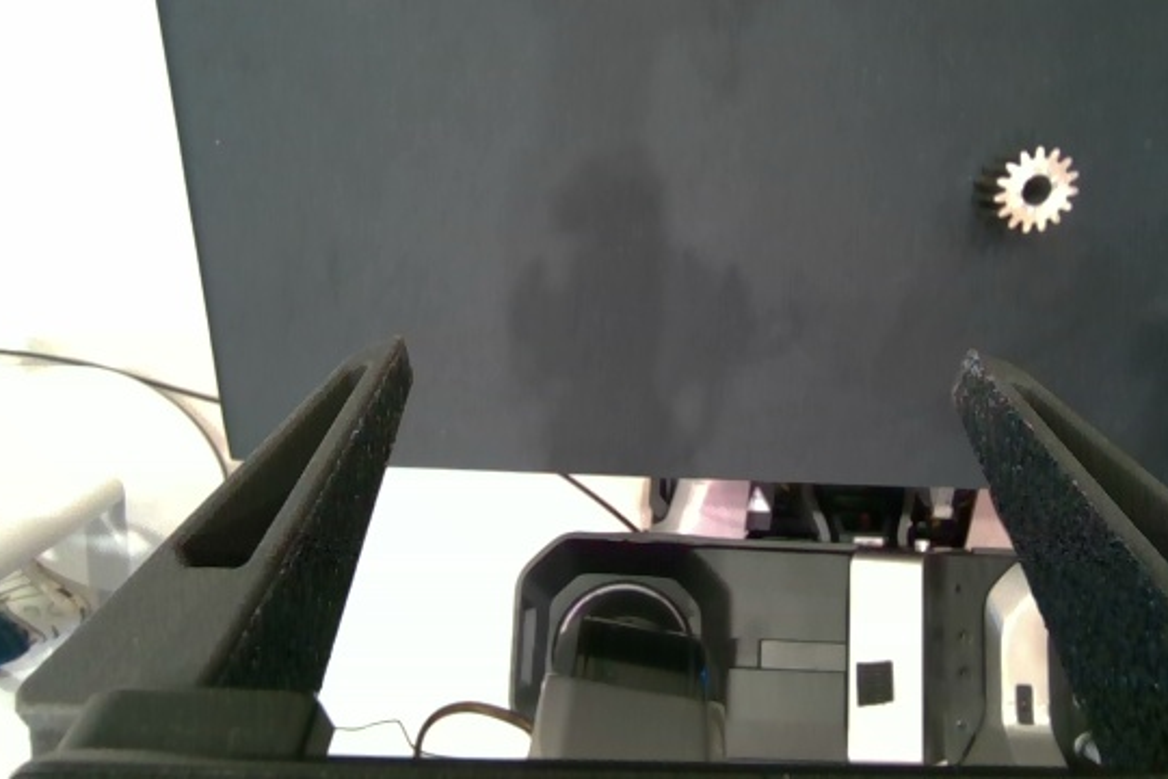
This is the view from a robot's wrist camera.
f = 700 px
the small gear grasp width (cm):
4.2
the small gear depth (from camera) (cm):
36.0
